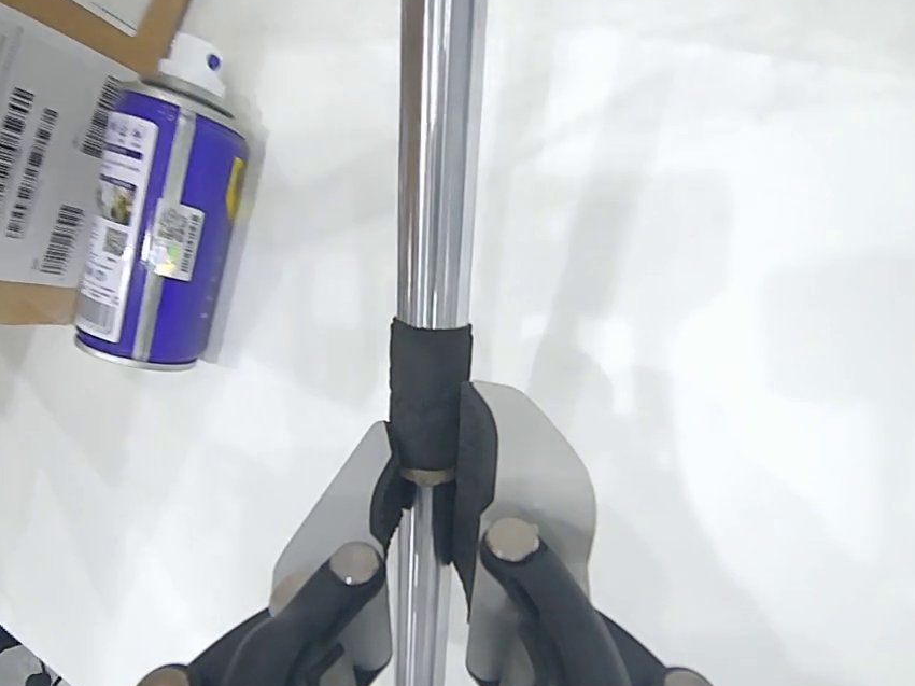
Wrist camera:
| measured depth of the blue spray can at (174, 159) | 17.6 cm |
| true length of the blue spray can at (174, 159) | 12.8 cm |
